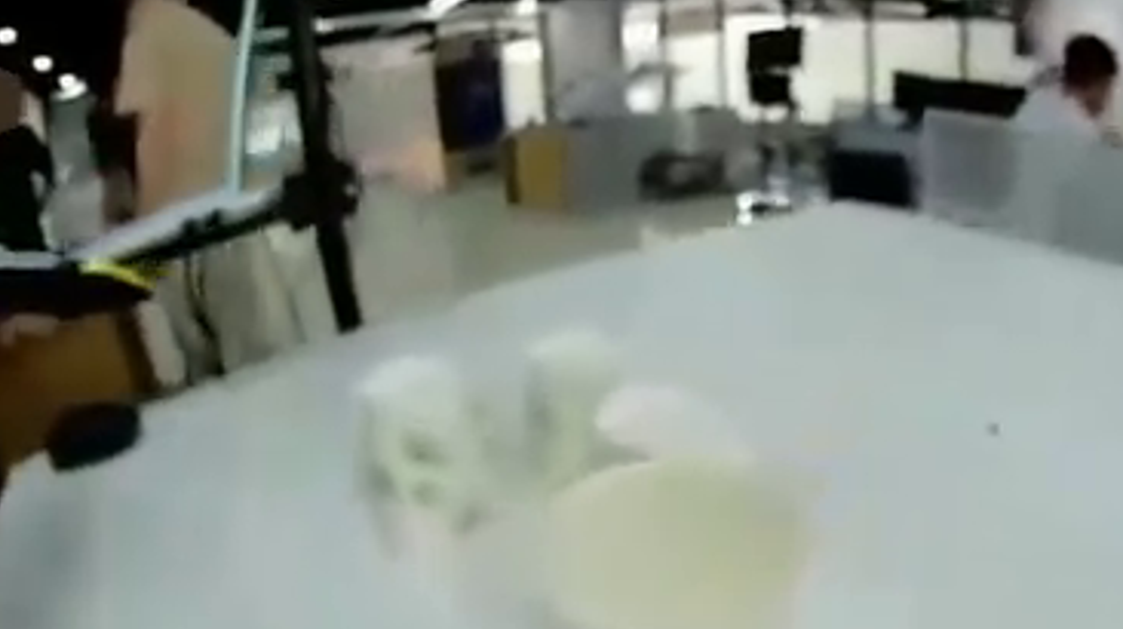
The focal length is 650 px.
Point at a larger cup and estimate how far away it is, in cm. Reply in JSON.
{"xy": [676, 559], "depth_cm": 15.3}
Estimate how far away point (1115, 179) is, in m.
0.72
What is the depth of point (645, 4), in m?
5.13
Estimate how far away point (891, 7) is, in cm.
461.7
